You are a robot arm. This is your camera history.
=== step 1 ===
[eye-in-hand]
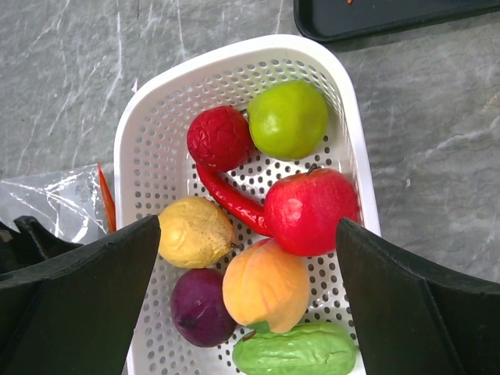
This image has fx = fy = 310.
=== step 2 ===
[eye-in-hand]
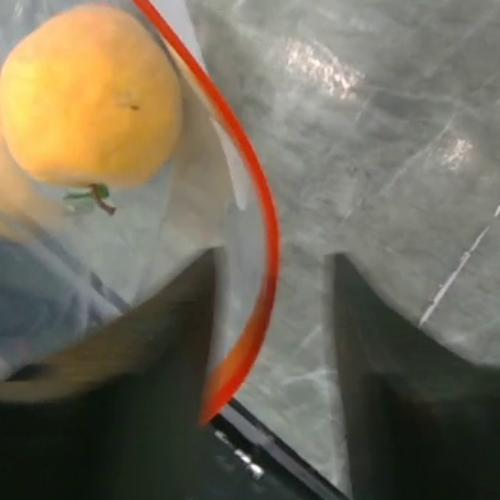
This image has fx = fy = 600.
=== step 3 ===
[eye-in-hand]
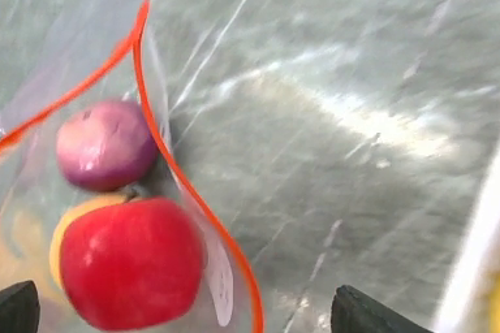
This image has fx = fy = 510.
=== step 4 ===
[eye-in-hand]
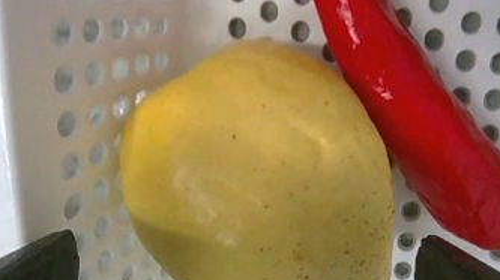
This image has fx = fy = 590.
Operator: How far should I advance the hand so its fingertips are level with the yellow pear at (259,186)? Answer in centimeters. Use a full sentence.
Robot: Depth-wise, along the approach, the yellow pear at (259,186) lies in front of the fingers by 0.5 centimetres.
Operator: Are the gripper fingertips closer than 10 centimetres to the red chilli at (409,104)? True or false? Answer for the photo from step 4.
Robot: True
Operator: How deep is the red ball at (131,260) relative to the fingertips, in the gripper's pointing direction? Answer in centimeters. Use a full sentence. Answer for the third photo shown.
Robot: Along the gripper's pointing direction, the red ball at (131,260) lies ahead of the fingertips by 6.8 centimetres.
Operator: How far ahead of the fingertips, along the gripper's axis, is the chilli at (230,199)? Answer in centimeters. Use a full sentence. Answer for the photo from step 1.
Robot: For the fingertips to be even with the chilli at (230,199), the arm must advance 11.0 centimetres.
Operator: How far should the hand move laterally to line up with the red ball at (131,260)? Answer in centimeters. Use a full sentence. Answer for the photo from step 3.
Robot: The left/right gap between the gripper fingers and the red ball at (131,260) measures 2.8 centimetres to the left.
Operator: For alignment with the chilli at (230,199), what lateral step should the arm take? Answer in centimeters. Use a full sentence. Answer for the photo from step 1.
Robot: The side-to-side move that centers the gripper on the chilli at (230,199) is 2.1 centimetres to the left.
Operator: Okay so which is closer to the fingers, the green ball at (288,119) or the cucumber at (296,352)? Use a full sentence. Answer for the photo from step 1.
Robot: Relative to the fingertips, the closer of the green ball at (288,119) and the cucumber at (296,352) is the green ball.
